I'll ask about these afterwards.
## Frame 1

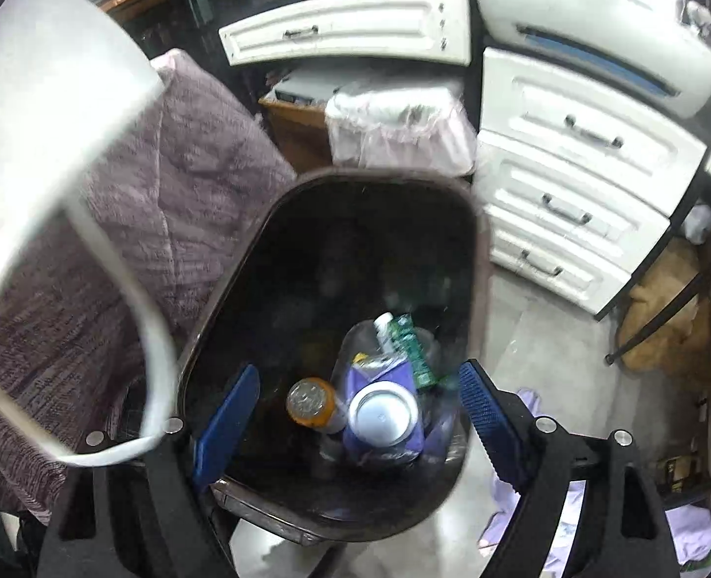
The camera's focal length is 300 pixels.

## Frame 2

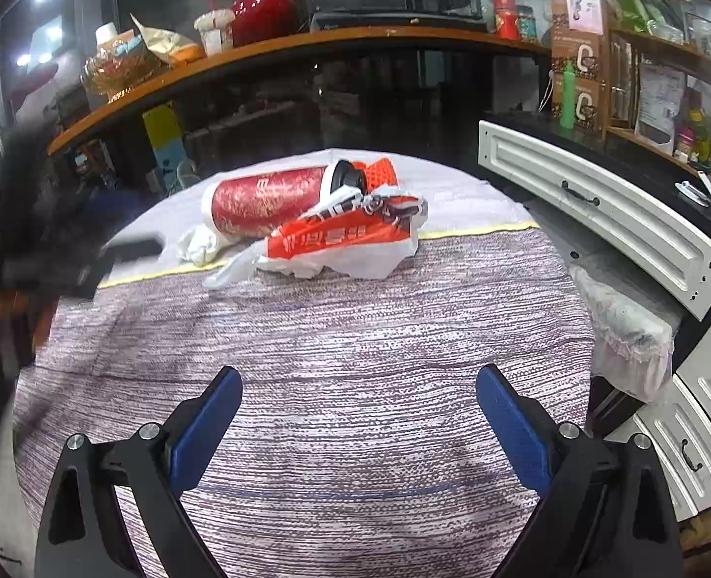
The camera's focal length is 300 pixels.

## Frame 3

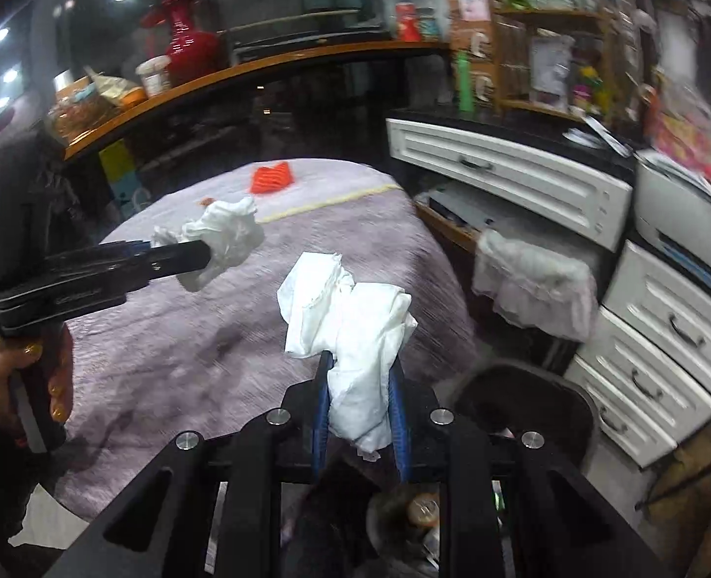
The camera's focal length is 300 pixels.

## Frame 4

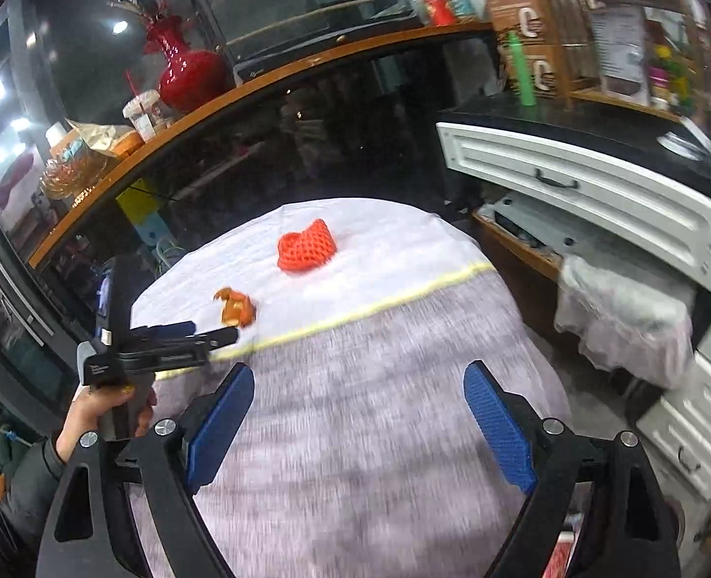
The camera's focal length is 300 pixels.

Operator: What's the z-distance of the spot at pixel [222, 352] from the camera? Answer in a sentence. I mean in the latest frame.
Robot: The depth of the spot at pixel [222, 352] is 33.2 centimetres.
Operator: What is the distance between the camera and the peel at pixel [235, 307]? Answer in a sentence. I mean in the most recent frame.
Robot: The scene depth at the peel at pixel [235, 307] is 36.1 centimetres.
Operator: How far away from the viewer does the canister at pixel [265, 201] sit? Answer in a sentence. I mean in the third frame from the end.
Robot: The camera is separated from the canister at pixel [265, 201] by 28.0 centimetres.
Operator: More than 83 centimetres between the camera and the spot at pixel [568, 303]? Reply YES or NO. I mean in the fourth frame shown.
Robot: NO.
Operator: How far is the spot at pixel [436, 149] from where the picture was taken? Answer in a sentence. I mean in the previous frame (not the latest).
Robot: The distance from the camera to the spot at pixel [436, 149] is 78.2 centimetres.
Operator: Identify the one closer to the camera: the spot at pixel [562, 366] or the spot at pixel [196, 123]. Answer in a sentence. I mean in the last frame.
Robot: Between the spot at pixel [562, 366] and the spot at pixel [196, 123], the lens is nearest to the spot at pixel [196, 123].
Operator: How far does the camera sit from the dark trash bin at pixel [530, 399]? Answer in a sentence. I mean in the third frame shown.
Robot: From the lens, the dark trash bin at pixel [530, 399] is about 36.2 centimetres away.
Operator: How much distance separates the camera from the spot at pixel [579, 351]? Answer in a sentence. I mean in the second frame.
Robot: In camera coordinates, the spot at pixel [579, 351] has a depth of 17.8 centimetres.
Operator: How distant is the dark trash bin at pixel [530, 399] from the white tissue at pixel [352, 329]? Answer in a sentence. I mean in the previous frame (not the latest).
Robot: A string stretched from the white tissue at pixel [352, 329] to the dark trash bin at pixel [530, 399] would measure 37.8 centimetres.
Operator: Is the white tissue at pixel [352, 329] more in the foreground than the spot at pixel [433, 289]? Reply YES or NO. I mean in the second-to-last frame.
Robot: YES.
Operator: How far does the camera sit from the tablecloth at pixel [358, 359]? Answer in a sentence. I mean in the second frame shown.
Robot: The tablecloth at pixel [358, 359] sits 21.0 centimetres from the camera.
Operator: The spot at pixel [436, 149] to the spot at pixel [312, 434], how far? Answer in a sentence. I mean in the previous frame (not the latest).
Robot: A straight line from the spot at pixel [436, 149] to the spot at pixel [312, 434] would be 86.8 centimetres long.
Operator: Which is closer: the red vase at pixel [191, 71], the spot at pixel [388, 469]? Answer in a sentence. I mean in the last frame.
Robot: Out of the red vase at pixel [191, 71] and the spot at pixel [388, 469], closest to the camera is the spot at pixel [388, 469].
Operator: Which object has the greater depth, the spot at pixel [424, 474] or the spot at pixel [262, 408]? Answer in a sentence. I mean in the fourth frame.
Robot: Measured from the camera, the farther of the spot at pixel [424, 474] and the spot at pixel [262, 408] is the spot at pixel [262, 408].
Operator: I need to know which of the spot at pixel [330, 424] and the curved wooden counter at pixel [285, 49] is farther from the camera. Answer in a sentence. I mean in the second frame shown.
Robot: Given the spot at pixel [330, 424] and the curved wooden counter at pixel [285, 49], the farther one from the lens is the curved wooden counter at pixel [285, 49].
